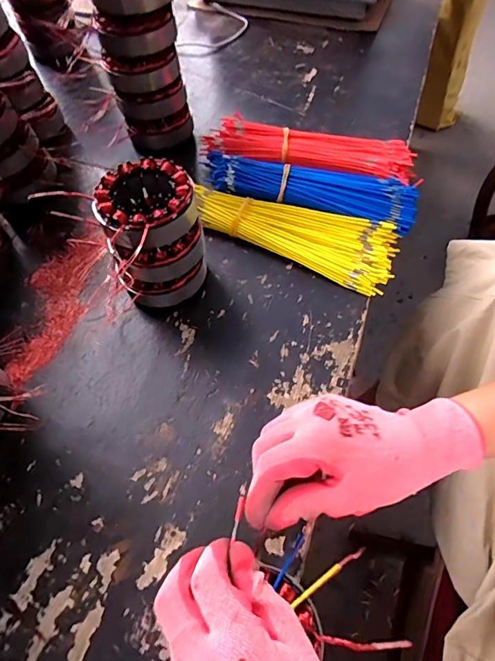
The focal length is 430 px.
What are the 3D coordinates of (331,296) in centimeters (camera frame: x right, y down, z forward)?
(8.9, -3.6, 44.8)

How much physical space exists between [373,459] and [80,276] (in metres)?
0.365

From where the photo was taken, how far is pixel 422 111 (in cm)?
133.6

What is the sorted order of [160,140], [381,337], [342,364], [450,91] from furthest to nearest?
[450,91], [381,337], [160,140], [342,364]

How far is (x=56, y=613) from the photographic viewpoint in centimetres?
32.3

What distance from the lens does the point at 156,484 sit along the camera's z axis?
0.363 m

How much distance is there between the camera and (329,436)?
0.268m

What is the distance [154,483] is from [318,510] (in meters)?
0.153

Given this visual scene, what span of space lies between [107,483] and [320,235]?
32.2 cm

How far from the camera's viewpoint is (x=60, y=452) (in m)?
0.385

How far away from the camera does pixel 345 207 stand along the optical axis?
18.77 inches

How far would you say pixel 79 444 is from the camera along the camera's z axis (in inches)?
15.27

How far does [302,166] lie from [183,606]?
1.477 feet

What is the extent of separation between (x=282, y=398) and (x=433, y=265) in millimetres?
944

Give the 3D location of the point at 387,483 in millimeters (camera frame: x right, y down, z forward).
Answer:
(88, 94, 268)

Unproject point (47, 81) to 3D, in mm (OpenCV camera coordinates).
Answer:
(-325, -409, 714)

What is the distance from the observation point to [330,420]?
273 mm

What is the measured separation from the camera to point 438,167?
1.312m

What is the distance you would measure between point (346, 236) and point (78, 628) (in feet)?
1.374

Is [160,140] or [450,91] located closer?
[160,140]

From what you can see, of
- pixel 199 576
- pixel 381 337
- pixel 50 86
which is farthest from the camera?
pixel 381 337

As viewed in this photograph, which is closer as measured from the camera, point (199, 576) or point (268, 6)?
point (199, 576)

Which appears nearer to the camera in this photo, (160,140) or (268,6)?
(160,140)
